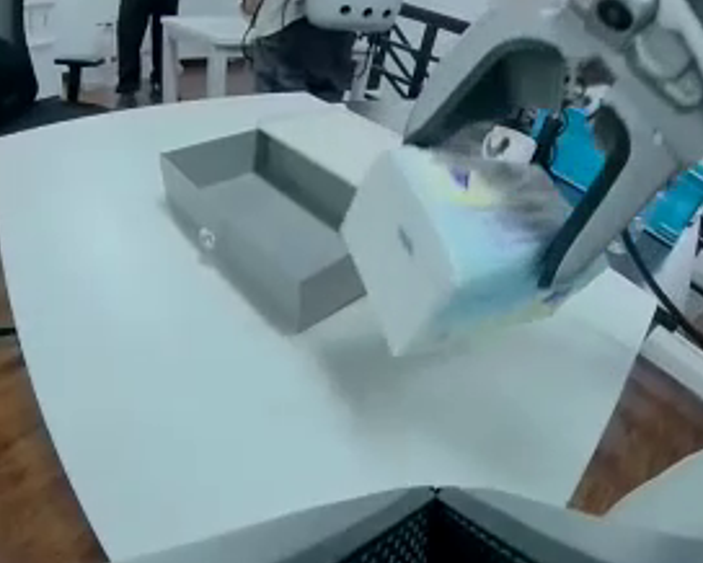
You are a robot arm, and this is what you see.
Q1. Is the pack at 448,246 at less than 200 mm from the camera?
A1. yes

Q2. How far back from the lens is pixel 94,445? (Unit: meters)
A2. around 0.213 m

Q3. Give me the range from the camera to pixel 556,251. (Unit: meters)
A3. around 0.171 m

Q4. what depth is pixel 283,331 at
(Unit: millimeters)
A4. around 305 mm

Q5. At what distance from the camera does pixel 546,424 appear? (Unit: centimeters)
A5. around 26.7 cm

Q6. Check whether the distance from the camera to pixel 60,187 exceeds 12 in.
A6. yes

